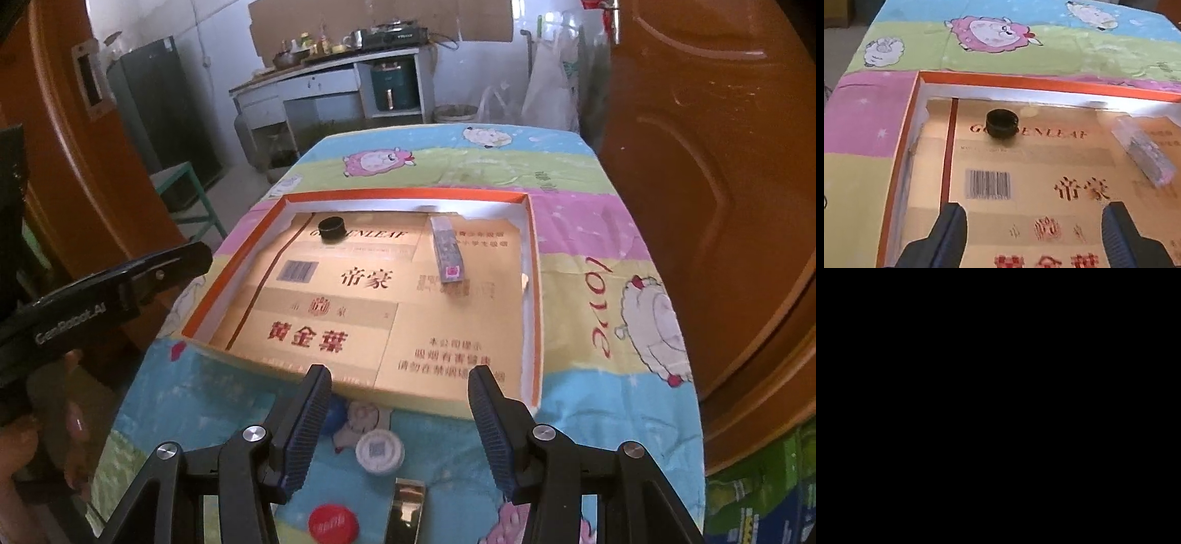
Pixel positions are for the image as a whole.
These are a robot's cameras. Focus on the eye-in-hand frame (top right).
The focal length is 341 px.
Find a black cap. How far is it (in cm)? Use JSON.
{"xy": [1002, 123], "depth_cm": 31.3}
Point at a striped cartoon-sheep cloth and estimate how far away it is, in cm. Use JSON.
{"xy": [1057, 46], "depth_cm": 46.1}
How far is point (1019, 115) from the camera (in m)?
0.339
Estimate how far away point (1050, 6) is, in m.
0.563
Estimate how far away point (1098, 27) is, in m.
0.539
